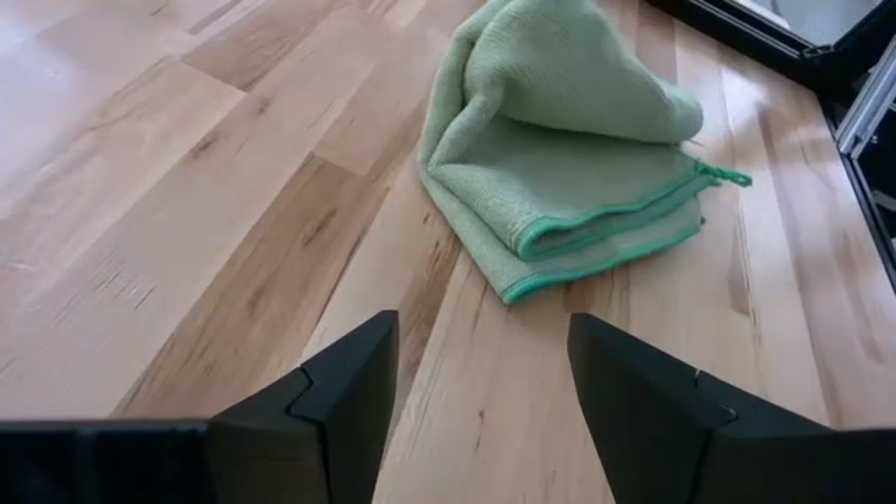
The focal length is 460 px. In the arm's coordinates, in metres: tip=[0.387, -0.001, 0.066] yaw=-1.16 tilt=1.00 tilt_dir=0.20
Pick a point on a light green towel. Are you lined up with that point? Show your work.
Light green towel: at (564, 184)
Where the gripper would land if lowered vertically: (409, 427)
Offset right in the image ≈ 0.078 m
Offset up in the image ≈ 0.135 m
Image right, in the arm's axes = (cos(yaw), sin(yaw)) = (cos(-1.16), sin(-1.16)) = (0.399, -0.917)
Image up, in the arm's axes = (-sin(yaw), cos(yaw)) = (0.917, 0.399)
Move = offset right × image right + offset up × image up = 0.078 × (0.399, -0.917) + 0.135 × (0.917, 0.399) = (0.155, -0.018) m
New position = tip + move = (0.387, -0.001) + (0.155, -0.018) = (0.542, -0.019) m
Length of the move = √(0.155² + (-0.018)²) = 0.156 m
Lined up (within 0.02 m)? 0.156 ≥ 0.02, so no
